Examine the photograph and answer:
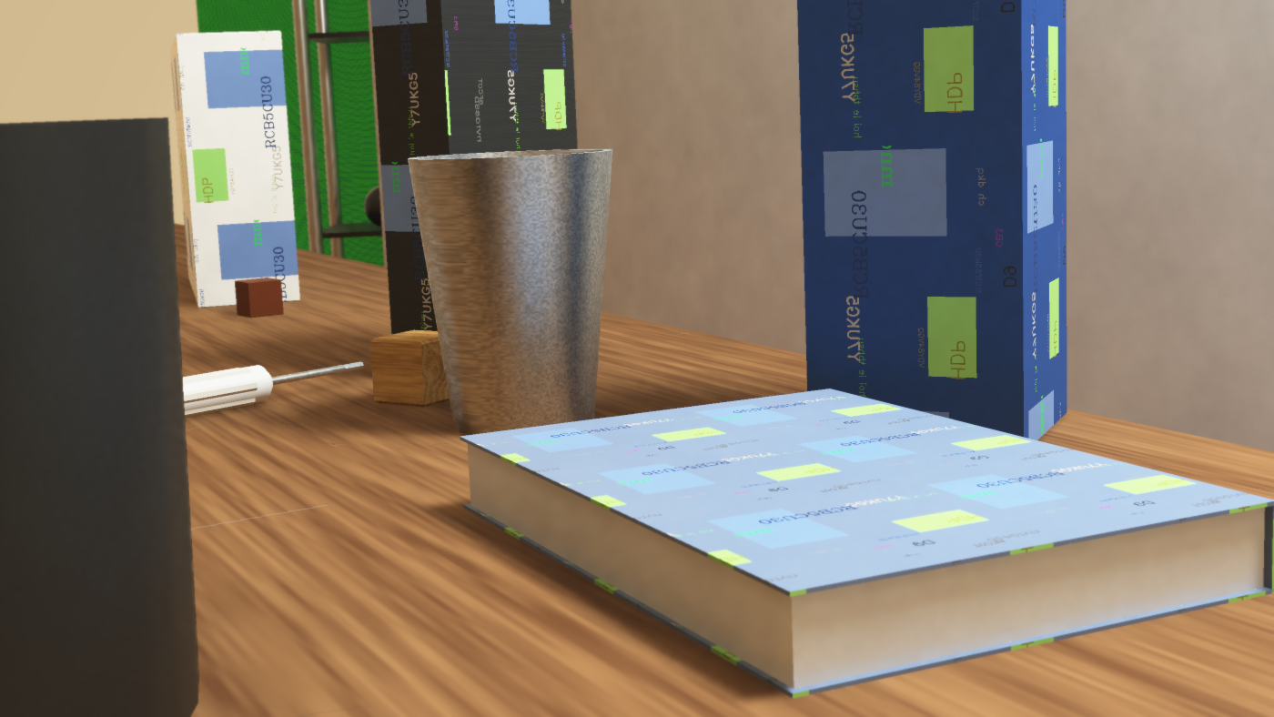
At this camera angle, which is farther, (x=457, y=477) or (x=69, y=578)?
(x=457, y=477)

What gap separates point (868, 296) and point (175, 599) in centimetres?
28.3

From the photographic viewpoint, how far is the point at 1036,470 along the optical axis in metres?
0.410

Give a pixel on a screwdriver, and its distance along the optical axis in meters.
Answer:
[241, 387], 0.662 meters

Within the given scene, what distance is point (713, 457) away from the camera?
17.34 inches

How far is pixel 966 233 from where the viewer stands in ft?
1.709

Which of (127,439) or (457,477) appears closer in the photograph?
(127,439)

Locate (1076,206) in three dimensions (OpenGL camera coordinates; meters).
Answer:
(0.260, 0.090, -0.990)

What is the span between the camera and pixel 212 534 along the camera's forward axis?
46.7 cm

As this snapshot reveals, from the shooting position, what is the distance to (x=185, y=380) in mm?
648

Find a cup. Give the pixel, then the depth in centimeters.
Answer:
[516, 280], 57.3 centimeters

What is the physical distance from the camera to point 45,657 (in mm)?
272

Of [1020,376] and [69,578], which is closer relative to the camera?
[69,578]

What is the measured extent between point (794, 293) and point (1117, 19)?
1.284 ft

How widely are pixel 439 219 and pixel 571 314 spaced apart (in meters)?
0.056

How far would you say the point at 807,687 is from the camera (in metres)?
0.324

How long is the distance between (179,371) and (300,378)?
372 mm

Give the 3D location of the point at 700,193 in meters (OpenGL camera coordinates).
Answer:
(0.052, 0.137, -1.390)

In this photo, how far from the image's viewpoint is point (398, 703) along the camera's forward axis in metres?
0.328
